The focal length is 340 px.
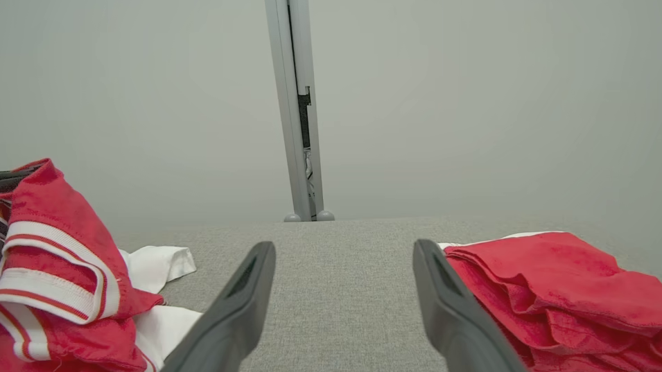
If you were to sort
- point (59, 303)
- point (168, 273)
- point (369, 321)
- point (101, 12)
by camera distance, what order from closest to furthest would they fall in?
point (59, 303) → point (369, 321) → point (168, 273) → point (101, 12)

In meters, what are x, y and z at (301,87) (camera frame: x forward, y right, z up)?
(0.641, -0.056, 0.184)

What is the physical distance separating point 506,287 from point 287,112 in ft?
1.72

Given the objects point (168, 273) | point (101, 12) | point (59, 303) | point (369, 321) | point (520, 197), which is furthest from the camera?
point (520, 197)

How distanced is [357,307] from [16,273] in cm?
23.2

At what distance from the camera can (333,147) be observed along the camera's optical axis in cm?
68.6

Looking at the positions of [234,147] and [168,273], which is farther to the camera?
[234,147]

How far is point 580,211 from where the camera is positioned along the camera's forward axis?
2.303 ft

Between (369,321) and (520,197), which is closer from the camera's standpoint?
(369,321)

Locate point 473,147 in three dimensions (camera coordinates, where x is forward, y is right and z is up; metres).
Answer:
(0.664, 0.277, 0.076)

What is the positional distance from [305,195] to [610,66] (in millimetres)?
616

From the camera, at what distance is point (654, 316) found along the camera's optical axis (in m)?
0.20

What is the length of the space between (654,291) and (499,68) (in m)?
0.47

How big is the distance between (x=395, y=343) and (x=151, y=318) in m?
0.18

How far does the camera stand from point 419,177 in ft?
2.29

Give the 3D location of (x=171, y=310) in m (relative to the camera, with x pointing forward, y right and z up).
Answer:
(0.255, -0.120, -0.093)

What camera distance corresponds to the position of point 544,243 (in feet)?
0.99

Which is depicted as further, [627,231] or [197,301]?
[627,231]

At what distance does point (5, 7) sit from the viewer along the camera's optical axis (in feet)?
1.90

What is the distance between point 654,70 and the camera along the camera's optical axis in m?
0.58

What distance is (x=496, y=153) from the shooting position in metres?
0.67

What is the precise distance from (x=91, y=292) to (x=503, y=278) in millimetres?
271

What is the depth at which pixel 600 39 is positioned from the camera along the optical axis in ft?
1.86
